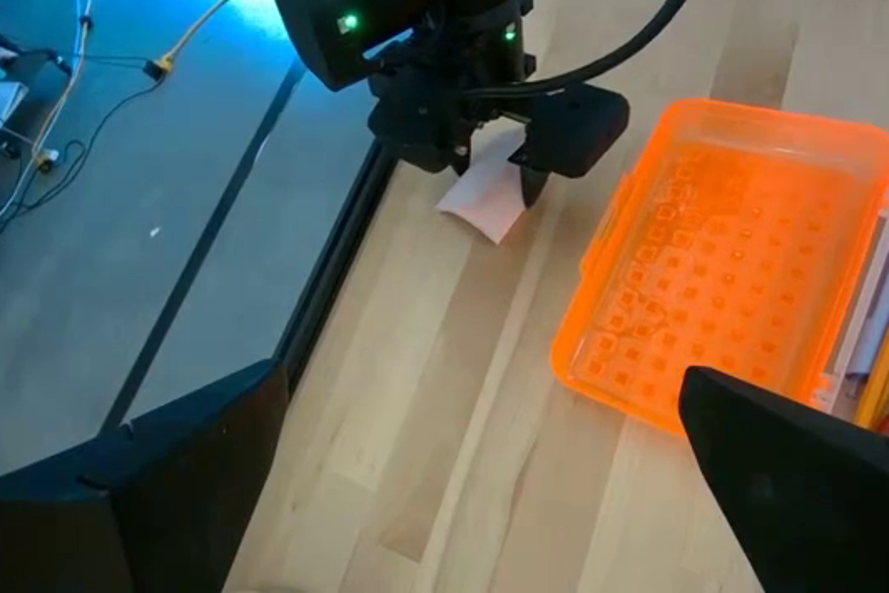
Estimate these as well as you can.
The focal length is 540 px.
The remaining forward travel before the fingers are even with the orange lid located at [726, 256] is 23.8 cm.
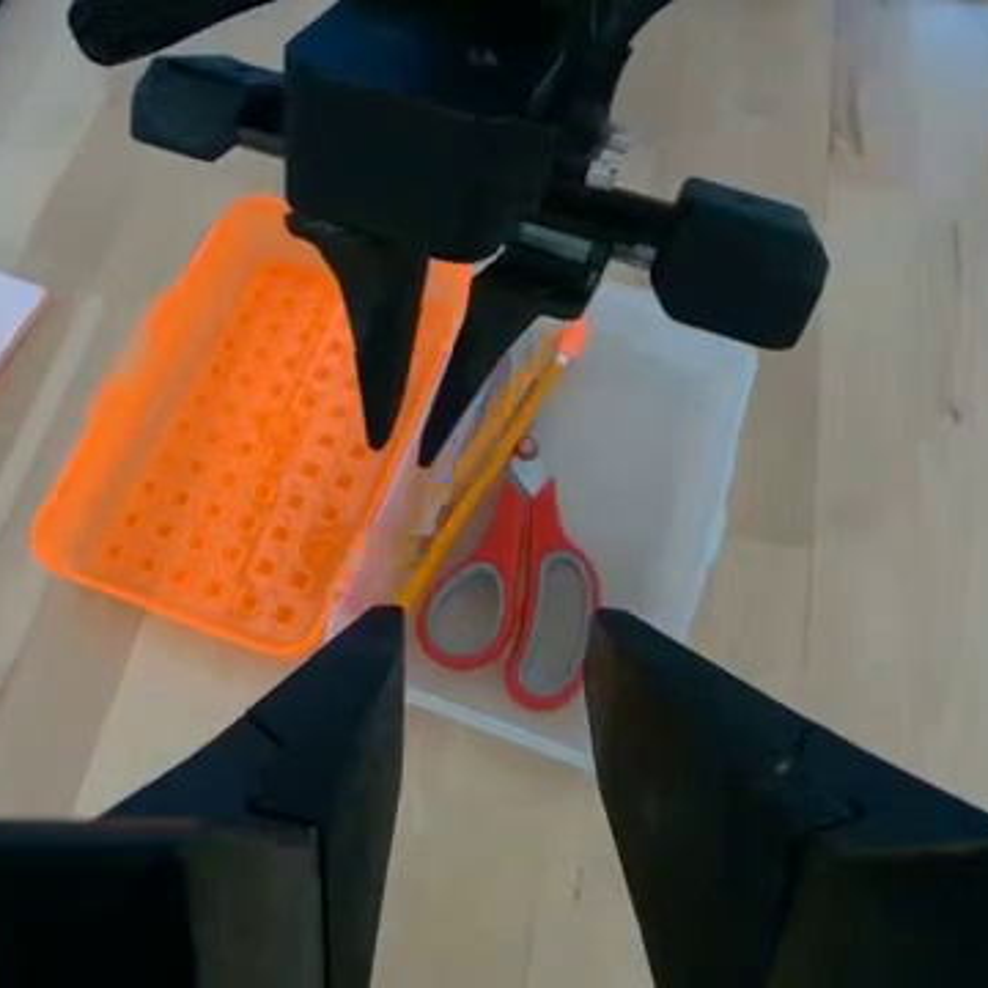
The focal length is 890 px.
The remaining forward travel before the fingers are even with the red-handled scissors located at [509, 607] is 24.7 cm.
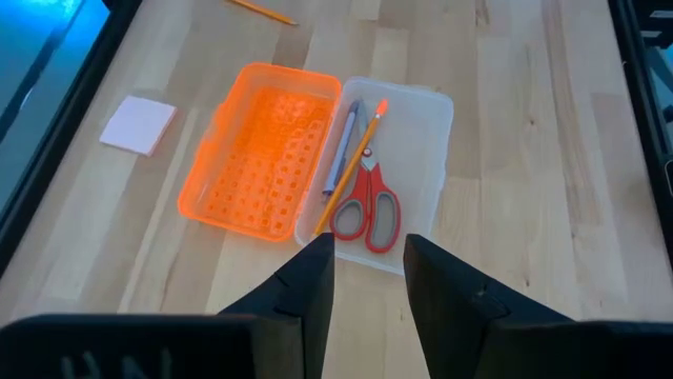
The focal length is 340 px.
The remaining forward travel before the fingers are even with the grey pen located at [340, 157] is 29.5 cm.
